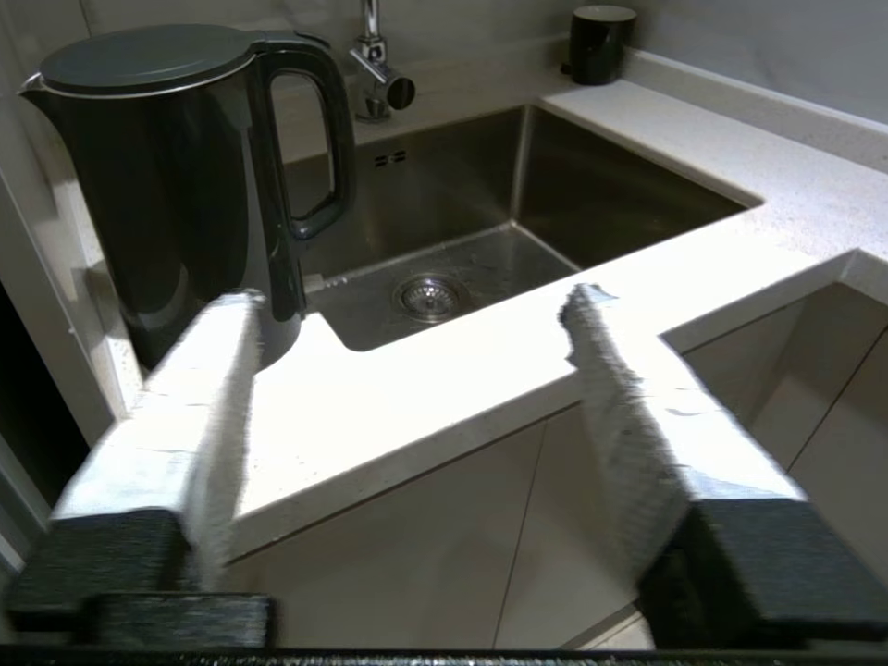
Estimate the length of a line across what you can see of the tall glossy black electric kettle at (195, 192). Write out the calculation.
True span: about 18.9 cm
Edges: (98, 236), (351, 123)
Apparent span = sqrt((351 - 98)^2 + (236 - 123)^2) = 277 px
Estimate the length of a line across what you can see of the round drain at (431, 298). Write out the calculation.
True span: about 9.8 cm
Edges: (395, 293), (459, 302)
Apparent span = sqrt((459 - 395)^2 + (302 - 293)^2) = 65 px
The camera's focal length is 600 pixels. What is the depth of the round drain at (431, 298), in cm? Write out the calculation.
Distance = focal length * true span / apparent span = 600 * 9.8 / 65 = 90.5 cm
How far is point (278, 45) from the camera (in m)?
0.37
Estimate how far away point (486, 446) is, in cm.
49.2
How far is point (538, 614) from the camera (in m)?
0.84
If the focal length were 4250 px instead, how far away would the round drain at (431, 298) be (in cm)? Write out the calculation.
Distance = focal length * true span / apparent span = 4250 * 9.8 / 65 = 640.8 cm
